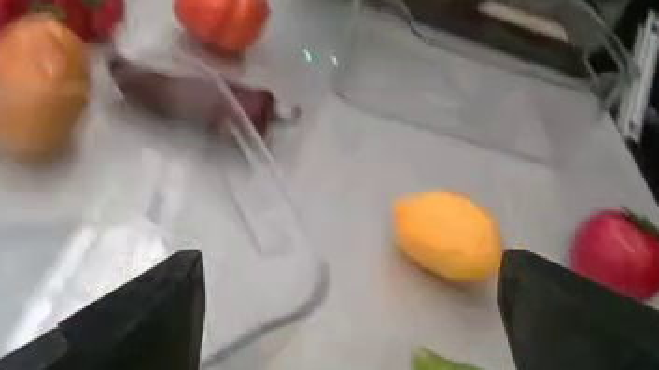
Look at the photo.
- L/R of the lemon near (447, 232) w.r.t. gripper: right
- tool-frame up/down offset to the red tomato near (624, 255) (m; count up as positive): -0.137
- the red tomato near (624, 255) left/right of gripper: right
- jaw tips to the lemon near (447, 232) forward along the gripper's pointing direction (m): 0.260
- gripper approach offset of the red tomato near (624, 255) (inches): 10.8
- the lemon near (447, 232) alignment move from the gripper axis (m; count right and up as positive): (0.086, -0.113)
